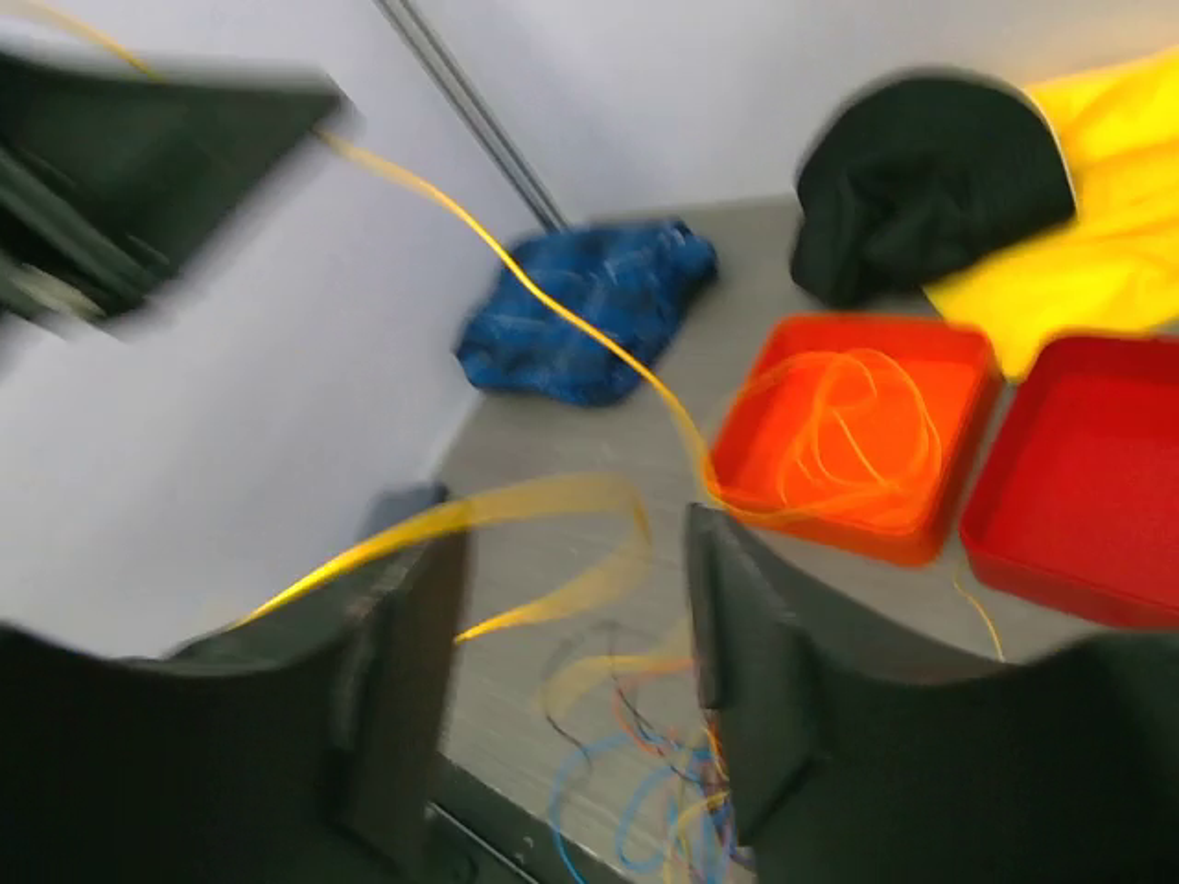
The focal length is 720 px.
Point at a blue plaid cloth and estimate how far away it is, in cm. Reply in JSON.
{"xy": [632, 277], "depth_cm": 84.4}
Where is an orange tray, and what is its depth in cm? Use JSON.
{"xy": [947, 360], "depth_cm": 58.8}
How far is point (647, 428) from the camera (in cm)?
74.2
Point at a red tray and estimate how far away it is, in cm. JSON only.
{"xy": [1071, 523], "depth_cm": 47.9}
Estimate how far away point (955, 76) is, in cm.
59.6
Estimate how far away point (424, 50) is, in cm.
86.7
